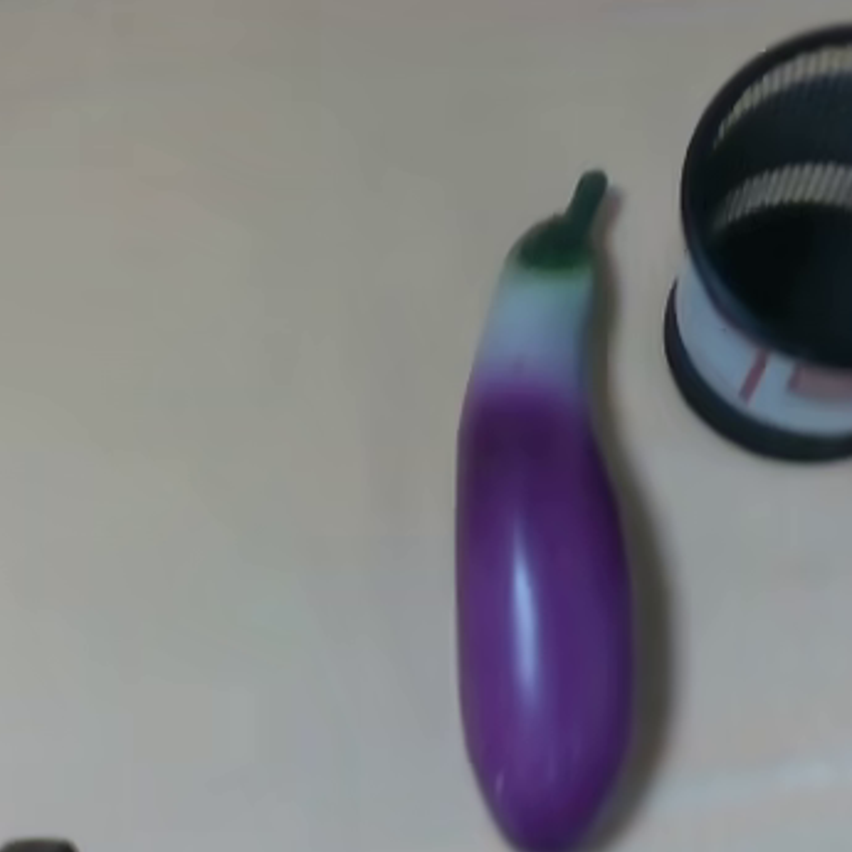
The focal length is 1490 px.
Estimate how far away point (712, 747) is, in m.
0.418
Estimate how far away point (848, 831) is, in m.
0.411
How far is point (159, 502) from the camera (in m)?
0.444
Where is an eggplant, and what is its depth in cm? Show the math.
Position in the image: (542, 591)
Edge pixels: (455, 518), (618, 513)
Apparent span = √((618 - 455)² + (518 - 513)²) = 163 px
True span ≈ 4.5 cm
Depth = focal length · true span / apparent span = 1490 · 4.5 / 163 = 41.1 cm
